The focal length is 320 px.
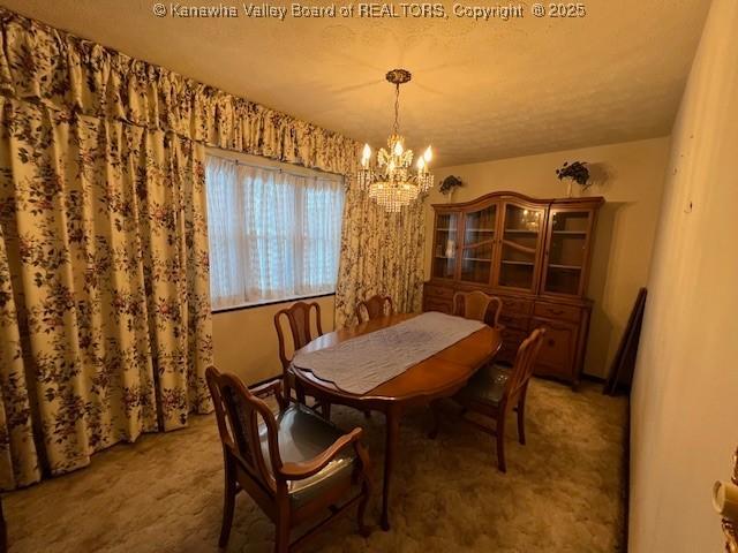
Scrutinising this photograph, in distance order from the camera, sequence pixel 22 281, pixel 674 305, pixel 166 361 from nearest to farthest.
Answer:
pixel 674 305, pixel 22 281, pixel 166 361

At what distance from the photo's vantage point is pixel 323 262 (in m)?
3.34

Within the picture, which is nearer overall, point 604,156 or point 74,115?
point 74,115

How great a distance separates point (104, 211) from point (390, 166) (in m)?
1.73

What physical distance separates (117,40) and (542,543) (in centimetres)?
336

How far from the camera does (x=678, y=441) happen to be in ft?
2.64

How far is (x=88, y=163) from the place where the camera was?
176 cm

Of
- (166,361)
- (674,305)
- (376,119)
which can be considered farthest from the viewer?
(376,119)

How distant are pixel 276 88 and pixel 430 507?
2755mm

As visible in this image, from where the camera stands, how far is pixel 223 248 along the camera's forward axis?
8.56 feet

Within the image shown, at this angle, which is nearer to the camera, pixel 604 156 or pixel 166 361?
pixel 166 361

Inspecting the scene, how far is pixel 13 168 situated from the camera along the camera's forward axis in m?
1.54

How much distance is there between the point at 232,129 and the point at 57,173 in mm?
1095

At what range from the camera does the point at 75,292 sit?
5.89ft

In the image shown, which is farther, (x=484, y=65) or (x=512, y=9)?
(x=484, y=65)

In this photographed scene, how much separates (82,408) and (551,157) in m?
4.43

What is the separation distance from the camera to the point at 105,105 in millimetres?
1794

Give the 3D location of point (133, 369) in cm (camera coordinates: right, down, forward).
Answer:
(-149, 59, 200)

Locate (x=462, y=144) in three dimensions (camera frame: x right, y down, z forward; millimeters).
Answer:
(955, -1342, 3211)

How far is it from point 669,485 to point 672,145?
8.95 feet

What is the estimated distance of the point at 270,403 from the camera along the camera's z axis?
263 cm

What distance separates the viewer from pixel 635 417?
198 cm

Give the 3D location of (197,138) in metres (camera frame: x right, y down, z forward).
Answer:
(-1.18, -0.95, 2.18)
